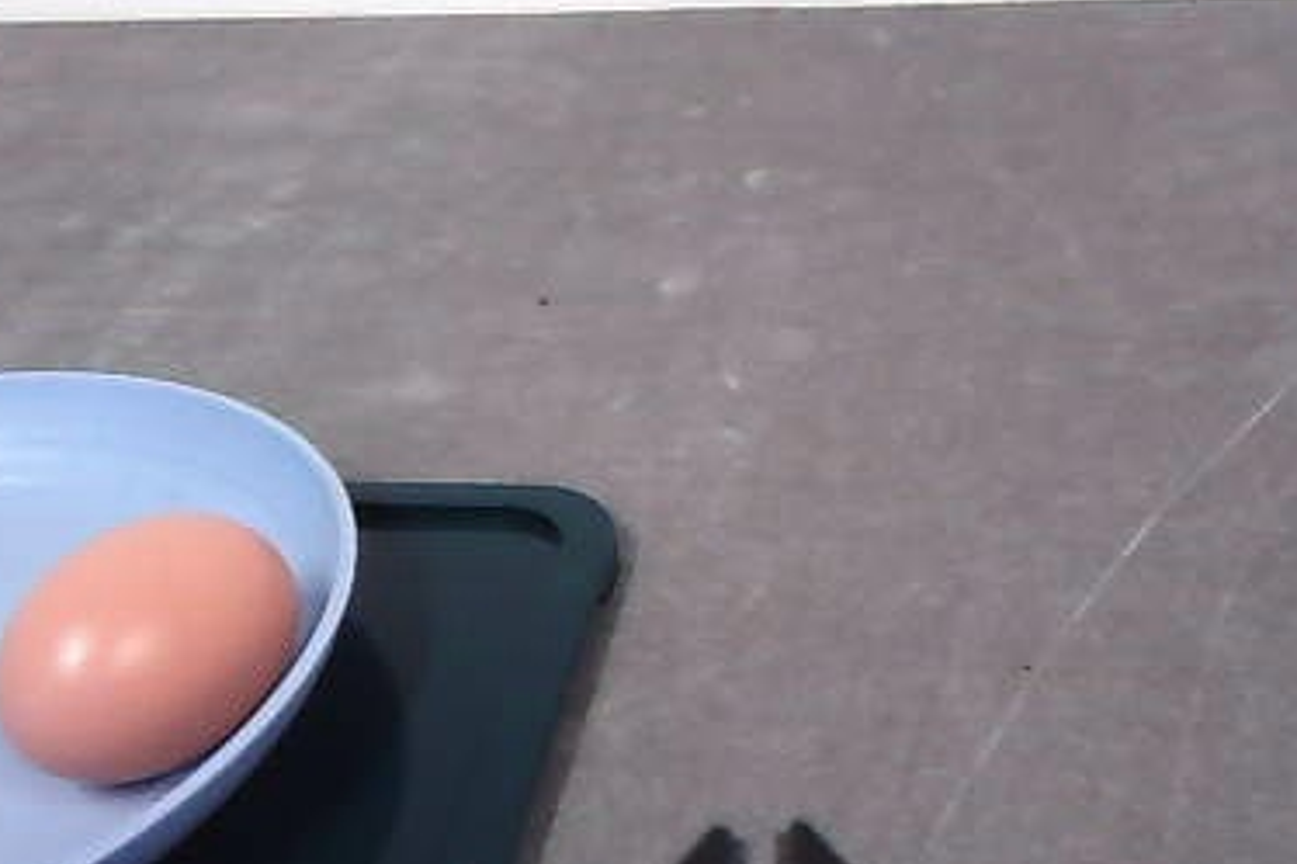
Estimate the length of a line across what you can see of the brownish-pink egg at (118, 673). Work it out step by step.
Actual span ≈ 5.5 cm
Endpoints: (34, 758), (257, 535)
Span in pixels = √((257 - 34)² + (758 - 535)²) = 315 px
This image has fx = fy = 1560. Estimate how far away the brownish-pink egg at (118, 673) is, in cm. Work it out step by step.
Depth = focal length · actual span / span in pixels = 1560 · 5.5 / 315 = 27.2 cm
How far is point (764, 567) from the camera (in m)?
0.35
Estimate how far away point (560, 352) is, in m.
0.45
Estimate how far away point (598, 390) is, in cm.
42.7
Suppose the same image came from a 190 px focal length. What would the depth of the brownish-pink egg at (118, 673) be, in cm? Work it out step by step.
Depth = focal length · actual span / span in pixels = 190 · 5.5 / 315 = 3.3 cm
